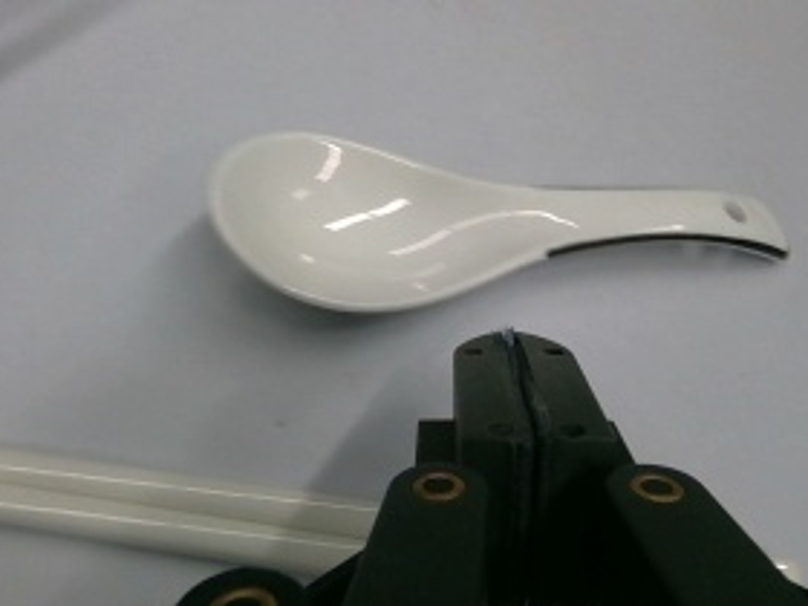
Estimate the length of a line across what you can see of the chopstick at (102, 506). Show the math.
True size ≈ 1.3 cm
Endpoints: (98, 537), (109, 466)
Apparent size = √((109 − 98)² + (537 − 466)²) = 72 px
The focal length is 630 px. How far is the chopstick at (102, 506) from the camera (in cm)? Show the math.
Distance = focal length × true size ÷ apparent size = 630 × 1.3 ÷ 72 = 11.4 cm
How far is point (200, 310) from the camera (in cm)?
13.2
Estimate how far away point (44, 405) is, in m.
0.119
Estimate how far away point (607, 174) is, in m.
0.166
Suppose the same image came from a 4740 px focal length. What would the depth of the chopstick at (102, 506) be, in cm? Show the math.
Distance = focal length × true size ÷ apparent size = 4740 × 1.3 ÷ 72 = 85.6 cm
